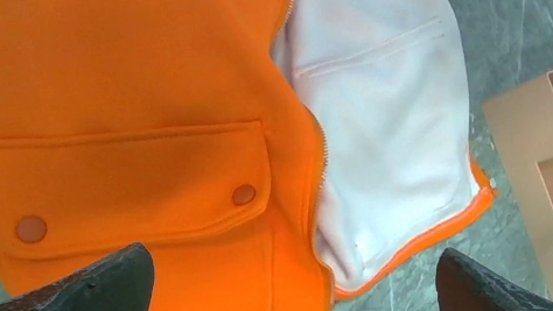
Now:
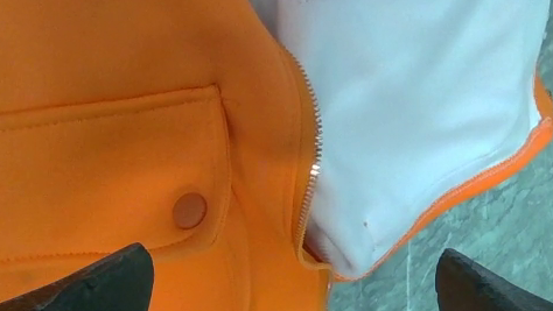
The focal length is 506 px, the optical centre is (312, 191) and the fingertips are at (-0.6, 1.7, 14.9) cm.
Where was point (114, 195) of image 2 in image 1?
[191, 188]
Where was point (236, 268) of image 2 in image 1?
[264, 262]
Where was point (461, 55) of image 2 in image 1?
[413, 128]
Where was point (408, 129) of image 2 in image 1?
[382, 179]
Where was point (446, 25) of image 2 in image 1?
[400, 105]
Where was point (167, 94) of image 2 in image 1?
[229, 124]
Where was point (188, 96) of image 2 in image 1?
[241, 126]
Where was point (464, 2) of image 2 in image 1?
[410, 90]
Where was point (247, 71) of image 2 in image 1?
[279, 112]
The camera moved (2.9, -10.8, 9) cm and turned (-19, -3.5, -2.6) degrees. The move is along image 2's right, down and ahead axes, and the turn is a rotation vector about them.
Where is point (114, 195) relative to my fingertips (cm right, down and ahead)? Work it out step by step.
Same point in image 1: (191, 188)
Lens distortion: small
Without the rotation = (191, 188) rotated by (19, 3.5, 2.6) degrees = (221, 9)
Parallax in y = 9 − 195 = -186 px
Pixels from centre = 9 − 191 = -182 px
Depth = (focal length × move down − pixels from centre × move ahead) / parallax = (506 × (-10.8) − (-182) × 9) / (-186) = (-5464.8 − (-1638)) / (-186) = -3826.8 / (-186) = 20.6 cm
Right of the camera = (x − centre x) × depth / focal length = (114 − 312) × 20.6 / 506 = -8.1 cm
Down from the camera = (y − centre y) × depth / focal length = (195 − 191) × 20.6 / 506 = 0.2 cm
Offset = (right, down, depth) − fingertips = (-8.1, 0.2, 20.6) − (-0.6, 1.7, 14.9) = (-7.5, -1.5, 5.7) cm
Would closing now pinch that exact spot? no
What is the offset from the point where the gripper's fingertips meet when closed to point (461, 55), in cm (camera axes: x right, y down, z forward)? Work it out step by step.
Same point in image 1: (413, 128)
Lens distortion: small
Without the rotation = (413, 128) rotated by (19, 3.5, 2.6) degrees = (465, -53)
Parallax in y = -53 − 55 = -108 px
Pixels from centre = -53 − 191 = -244 px
Depth = (focal length × move down − pixels from centre × move ahead) / parallax = (506 × (-10.8) − (-244) × 9) / (-108) = (-5464.8 − (-2196)) / (-108) = -3268.8 / (-108) = 30.3 cm
Right of the camera = (x − centre x) × depth / focal length = (461 − 312) × 30.3 / 506 = 8.9 cm
Down from the camera = (y − centre y) × depth / focal length = (55 − 191) × 30.3 / 506 = -8.1 cm
Offset = (right, down, depth) − fingertips = (8.9, -8.1, 30.3) − (-0.6, 1.7, 14.9) = (9.5, -9.8, 15.4) cm
Would closing now pinch that exact spot? no
